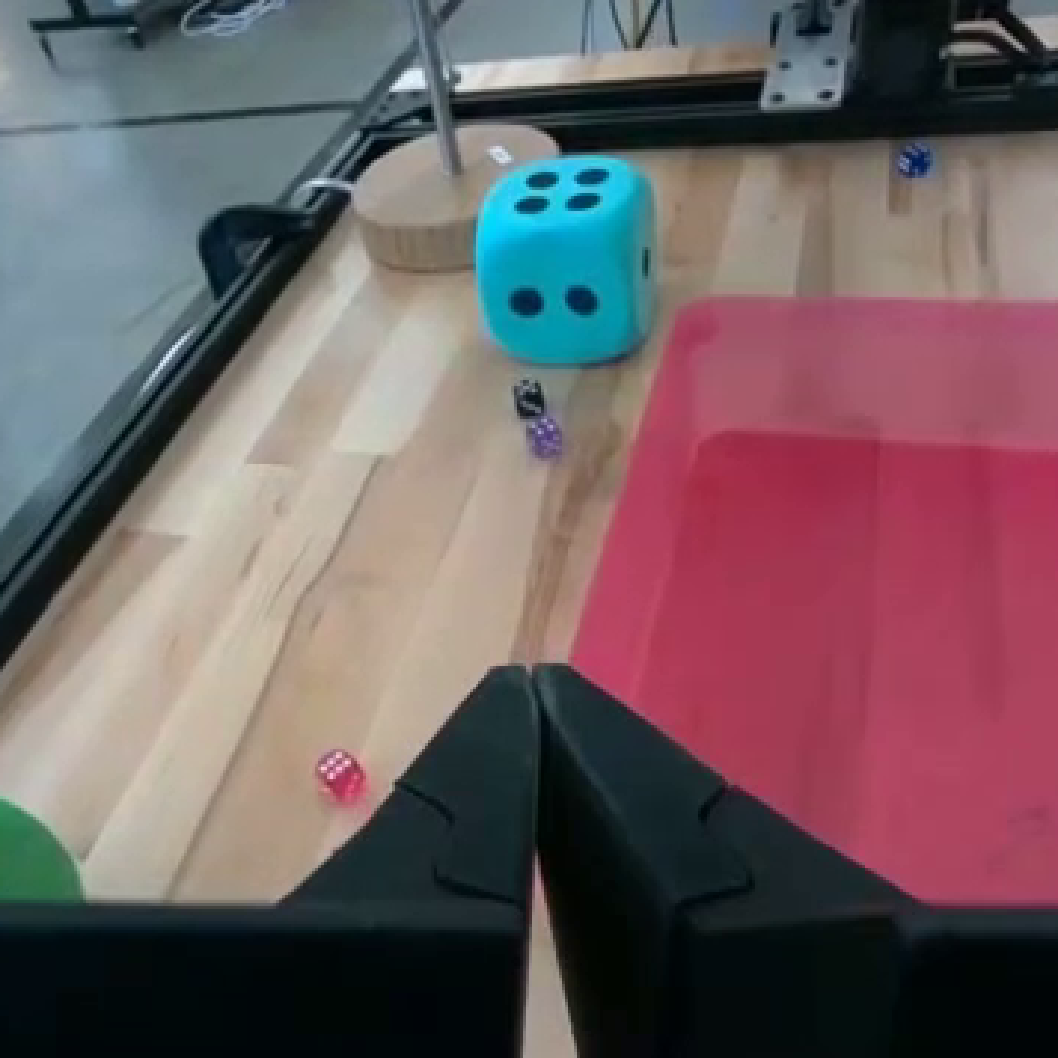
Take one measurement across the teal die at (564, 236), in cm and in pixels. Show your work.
True size ≈ 10.3 cm
Edge pixels: (561, 159), (570, 361)
Apparent size = sqrt((570 - 561)^2 + (361 - 159)^2) = 202 px
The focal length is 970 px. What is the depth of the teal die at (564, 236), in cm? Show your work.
Distance from the camera = focal length * true size / apparent size = 970 * 10.3 / 202 = 49.5 cm
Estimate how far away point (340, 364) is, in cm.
55.4
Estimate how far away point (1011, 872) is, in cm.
28.6
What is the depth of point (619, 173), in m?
0.477
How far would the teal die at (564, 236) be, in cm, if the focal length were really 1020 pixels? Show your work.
Distance from the camera = focal length * true size / apparent size = 1020 * 10.3 / 202 = 52.0 cm
